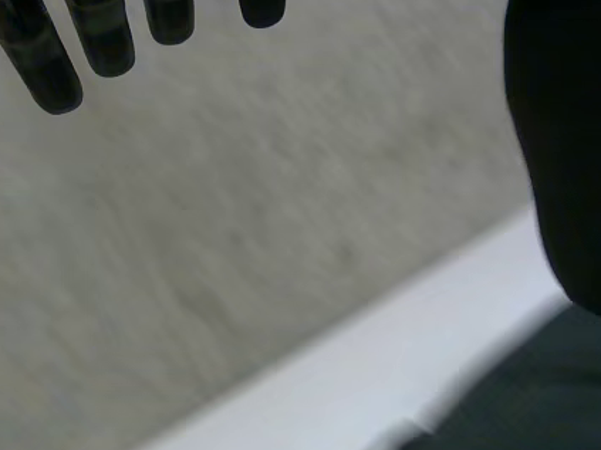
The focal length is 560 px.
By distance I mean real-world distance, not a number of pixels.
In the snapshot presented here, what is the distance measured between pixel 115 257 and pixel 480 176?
484mm

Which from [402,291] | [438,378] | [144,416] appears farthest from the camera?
[402,291]

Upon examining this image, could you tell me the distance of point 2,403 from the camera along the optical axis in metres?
0.52

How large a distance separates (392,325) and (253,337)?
0.507 feet

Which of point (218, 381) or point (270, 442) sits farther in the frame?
point (218, 381)

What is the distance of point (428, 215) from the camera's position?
2.372 feet

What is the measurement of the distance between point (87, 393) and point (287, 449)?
9.49 inches

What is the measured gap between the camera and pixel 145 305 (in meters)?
0.58

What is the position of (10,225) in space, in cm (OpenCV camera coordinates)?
(-28.2, 0.0, 52.9)

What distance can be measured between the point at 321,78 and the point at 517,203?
330mm

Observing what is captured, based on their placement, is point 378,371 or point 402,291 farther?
point 402,291

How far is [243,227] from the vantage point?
0.62 metres

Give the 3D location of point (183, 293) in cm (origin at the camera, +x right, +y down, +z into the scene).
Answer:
(-12.5, 7.3, 59.2)

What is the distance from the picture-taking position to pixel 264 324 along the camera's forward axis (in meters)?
0.63

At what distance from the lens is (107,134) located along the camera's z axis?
1.875 ft

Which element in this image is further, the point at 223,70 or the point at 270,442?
the point at 223,70

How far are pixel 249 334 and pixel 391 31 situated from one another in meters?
0.42

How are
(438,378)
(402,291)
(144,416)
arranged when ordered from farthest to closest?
(402,291)
(144,416)
(438,378)

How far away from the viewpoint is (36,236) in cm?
53.8

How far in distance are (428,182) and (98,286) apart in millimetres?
422

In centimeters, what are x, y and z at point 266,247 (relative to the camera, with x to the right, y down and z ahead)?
(-3.9, 2.6, 63.3)

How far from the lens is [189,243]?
599 mm

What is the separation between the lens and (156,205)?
0.59 meters
